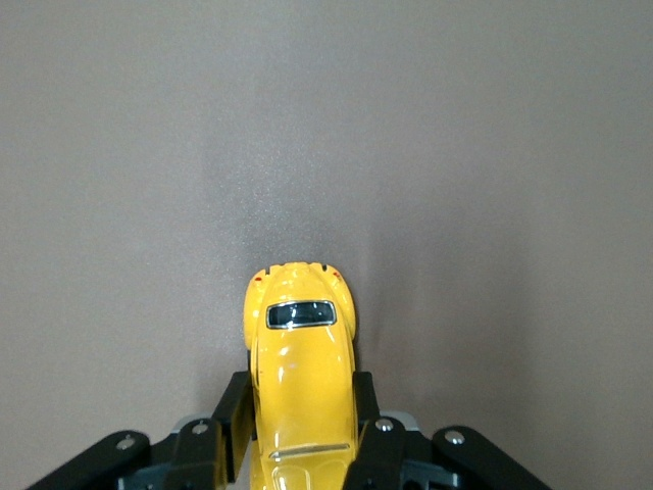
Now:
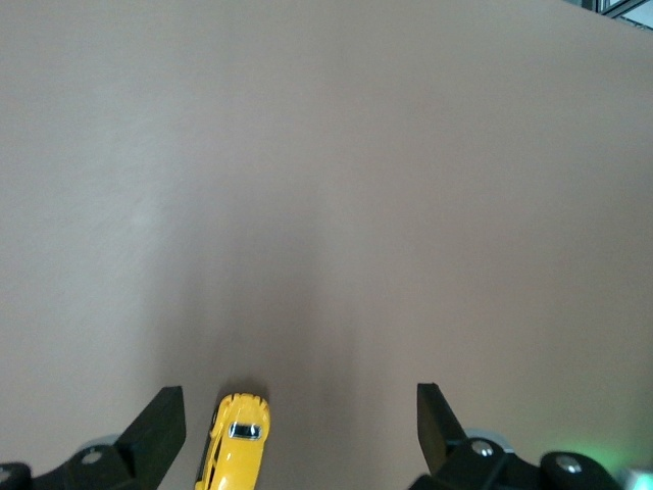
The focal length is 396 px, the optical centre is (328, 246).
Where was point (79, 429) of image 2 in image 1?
out of view
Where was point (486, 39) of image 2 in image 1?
out of view
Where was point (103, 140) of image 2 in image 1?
[79, 127]
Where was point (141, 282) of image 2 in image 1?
[136, 367]
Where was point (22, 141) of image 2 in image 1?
out of view
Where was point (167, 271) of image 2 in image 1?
[180, 346]
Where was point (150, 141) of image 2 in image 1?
[150, 119]
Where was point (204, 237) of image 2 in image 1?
[243, 282]
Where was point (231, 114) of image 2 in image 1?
[284, 55]
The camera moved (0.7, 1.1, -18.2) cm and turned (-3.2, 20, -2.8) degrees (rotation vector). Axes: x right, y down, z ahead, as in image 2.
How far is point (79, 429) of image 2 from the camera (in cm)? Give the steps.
Same point in image 1: out of view, so can't triangulate
Depth by eye ≈ 30.7 cm
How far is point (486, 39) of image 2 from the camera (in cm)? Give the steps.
Same point in image 1: out of view, so can't triangulate
Depth by eye ≈ 44.4 cm
